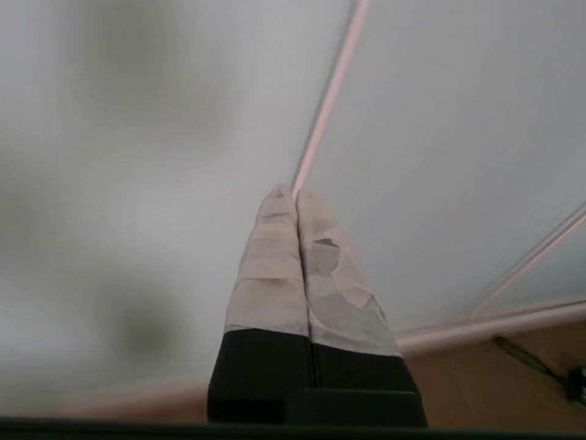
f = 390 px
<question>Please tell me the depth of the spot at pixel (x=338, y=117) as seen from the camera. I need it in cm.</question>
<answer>42.7 cm</answer>
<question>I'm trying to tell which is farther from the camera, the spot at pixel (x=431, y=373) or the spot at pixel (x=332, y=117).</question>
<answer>the spot at pixel (x=431, y=373)</answer>
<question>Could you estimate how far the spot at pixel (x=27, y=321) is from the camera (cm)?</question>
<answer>50.5 cm</answer>
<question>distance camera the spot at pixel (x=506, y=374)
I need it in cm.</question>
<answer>124.3 cm</answer>
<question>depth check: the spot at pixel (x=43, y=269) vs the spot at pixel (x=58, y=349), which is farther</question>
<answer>the spot at pixel (x=58, y=349)</answer>
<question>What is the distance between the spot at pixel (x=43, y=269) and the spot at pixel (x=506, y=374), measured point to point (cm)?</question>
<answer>129.6 cm</answer>
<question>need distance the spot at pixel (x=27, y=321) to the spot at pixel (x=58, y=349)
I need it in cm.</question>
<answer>9.6 cm</answer>
